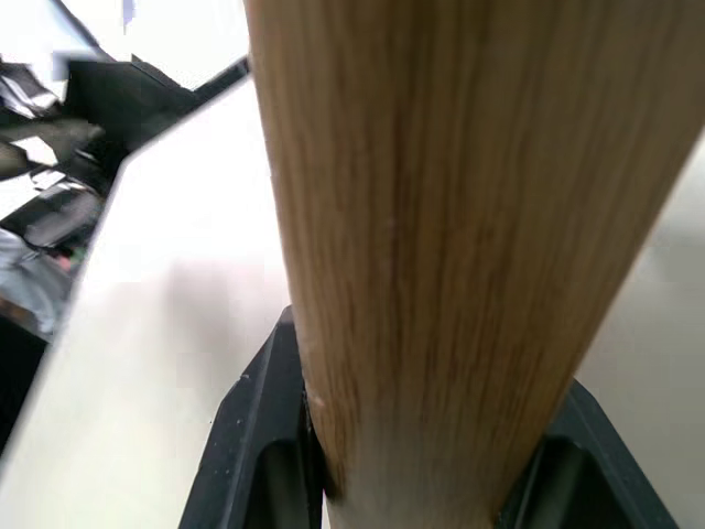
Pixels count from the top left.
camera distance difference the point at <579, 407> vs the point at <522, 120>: 27 millimeters
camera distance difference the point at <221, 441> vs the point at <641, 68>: 25 millimeters
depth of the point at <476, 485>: 59 millimeters
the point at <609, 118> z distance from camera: 35 millimeters
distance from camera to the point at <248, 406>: 62 millimeters
